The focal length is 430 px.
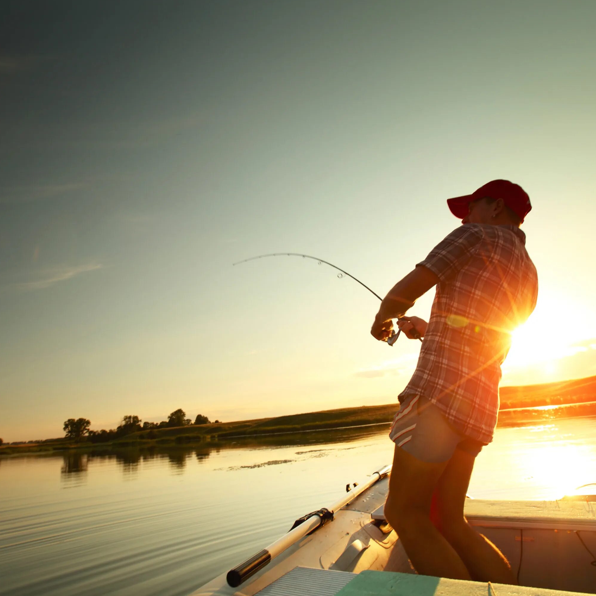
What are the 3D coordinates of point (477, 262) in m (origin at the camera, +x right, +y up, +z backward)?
(0.81, 0.16, -1.96)

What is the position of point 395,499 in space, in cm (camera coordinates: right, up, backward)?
(42, -87, -187)

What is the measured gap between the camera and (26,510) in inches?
442

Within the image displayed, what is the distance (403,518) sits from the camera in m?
1.83

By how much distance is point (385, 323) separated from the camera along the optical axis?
2316mm

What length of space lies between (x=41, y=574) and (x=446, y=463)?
6.89 metres

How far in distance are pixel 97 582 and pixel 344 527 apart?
439 cm

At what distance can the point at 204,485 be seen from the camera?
13300mm

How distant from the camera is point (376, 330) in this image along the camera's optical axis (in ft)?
7.71

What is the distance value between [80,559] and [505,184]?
7.87 meters

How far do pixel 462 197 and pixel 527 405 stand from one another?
56471mm

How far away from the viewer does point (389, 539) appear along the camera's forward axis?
3.28 metres

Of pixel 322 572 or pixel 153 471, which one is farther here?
pixel 153 471

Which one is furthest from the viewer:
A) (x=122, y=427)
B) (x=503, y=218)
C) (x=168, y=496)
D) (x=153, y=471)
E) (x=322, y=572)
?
(x=122, y=427)

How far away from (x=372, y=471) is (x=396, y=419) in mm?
11660

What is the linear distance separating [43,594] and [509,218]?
6.79 m

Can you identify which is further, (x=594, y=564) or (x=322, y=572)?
(x=594, y=564)

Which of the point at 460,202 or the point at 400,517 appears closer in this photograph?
the point at 400,517

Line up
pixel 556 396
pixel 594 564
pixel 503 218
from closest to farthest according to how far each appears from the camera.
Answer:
pixel 503 218 < pixel 594 564 < pixel 556 396

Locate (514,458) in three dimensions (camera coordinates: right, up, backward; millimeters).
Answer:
(6664, -4945, -13328)

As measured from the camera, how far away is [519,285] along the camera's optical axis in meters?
2.07

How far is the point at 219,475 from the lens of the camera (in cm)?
1529

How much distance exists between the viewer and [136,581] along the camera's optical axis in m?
5.58
